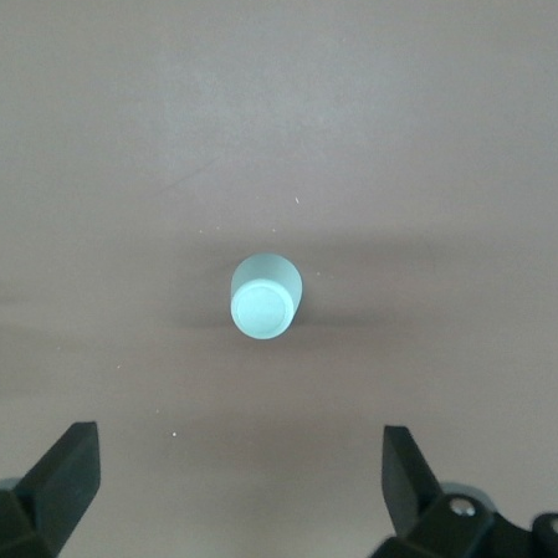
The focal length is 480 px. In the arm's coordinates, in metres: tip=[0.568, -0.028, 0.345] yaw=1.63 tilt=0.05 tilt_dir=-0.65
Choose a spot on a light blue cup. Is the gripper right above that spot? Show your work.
Light blue cup: at (267, 283)
Spot straight below the gripper: (273, 281)
Offset right in the picture ≈ -0.004 m
Offset up in the picture ≈ -0.002 m
Picture right, in the arm's axes = (cos(yaw), sin(yaw)) = (cos(1.63), sin(1.63)) = (-0.059, 0.998)
Picture up, in the arm's axes = (-sin(yaw), cos(yaw)) = (-0.998, -0.059)
Move = offset right · picture right + offset up · picture up = -0.004 · (-0.059, 0.998) + (-0.002) · (-0.998, -0.059) = (0.002, -0.004) m
Goal = tip + move = (0.568, -0.028) + (0.002, -0.004) = (0.570, -0.032) m
Distance to move = √(0.002² + (-0.004)²) = 0.004 m
Lined up (within 0.02 m)? 0.004 < 0.02, so yes
